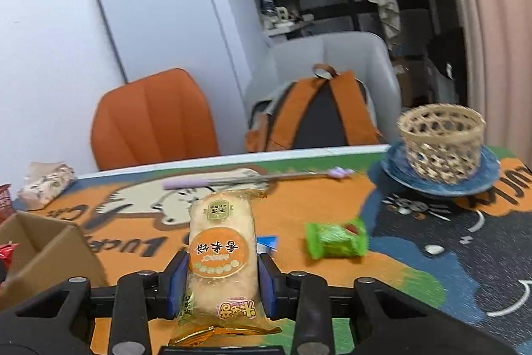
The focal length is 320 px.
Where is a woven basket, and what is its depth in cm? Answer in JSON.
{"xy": [443, 136], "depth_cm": 26.6}
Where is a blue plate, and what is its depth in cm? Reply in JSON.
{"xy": [396, 165], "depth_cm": 35.2}
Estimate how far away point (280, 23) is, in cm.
190.9
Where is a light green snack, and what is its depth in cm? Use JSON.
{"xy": [326, 239], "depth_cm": 28.8}
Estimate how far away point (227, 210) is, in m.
0.149
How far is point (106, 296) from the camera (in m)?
0.092
